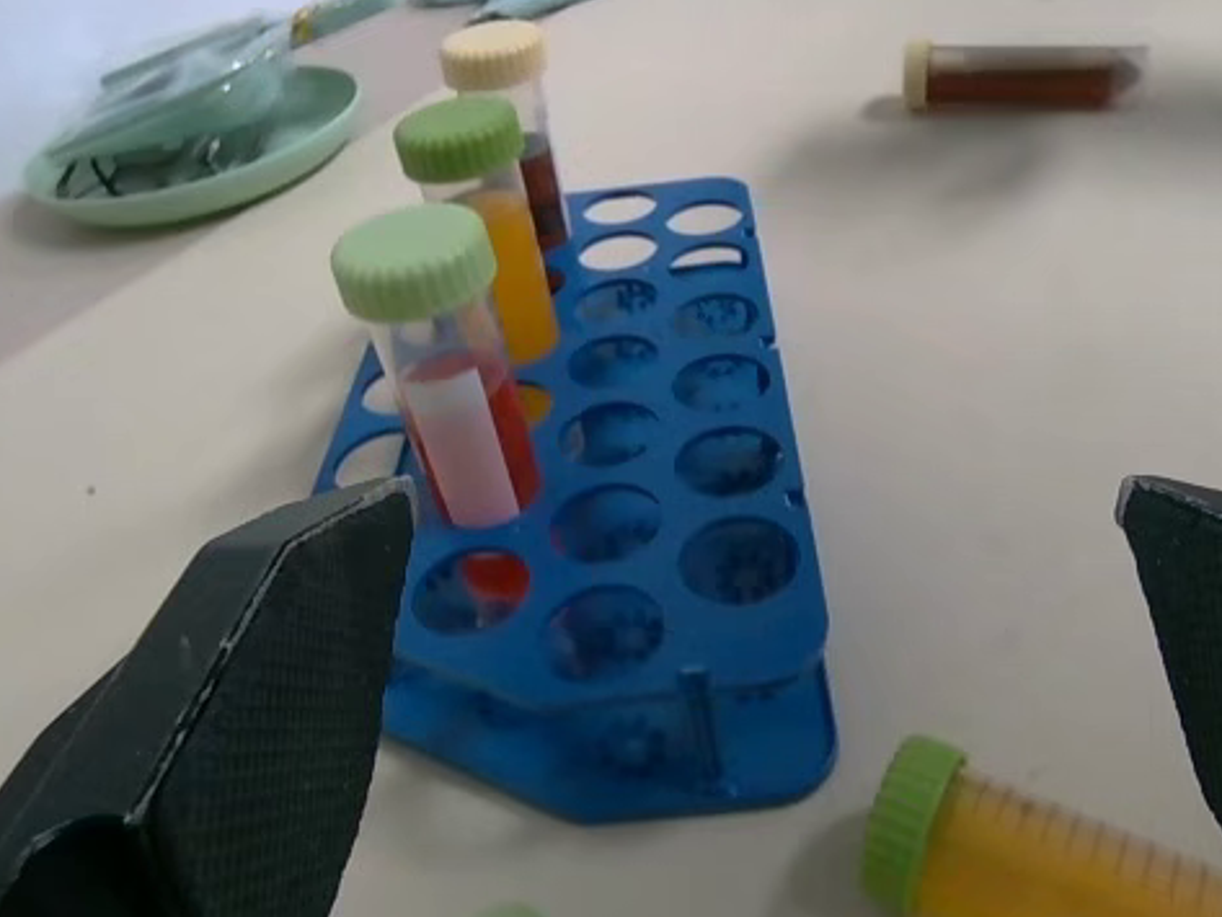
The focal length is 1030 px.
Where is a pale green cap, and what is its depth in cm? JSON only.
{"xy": [412, 264], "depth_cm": 20.9}
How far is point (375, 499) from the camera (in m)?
0.091
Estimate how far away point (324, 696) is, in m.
0.078
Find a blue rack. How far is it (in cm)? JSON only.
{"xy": [631, 678], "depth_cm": 20.4}
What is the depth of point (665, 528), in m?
0.239
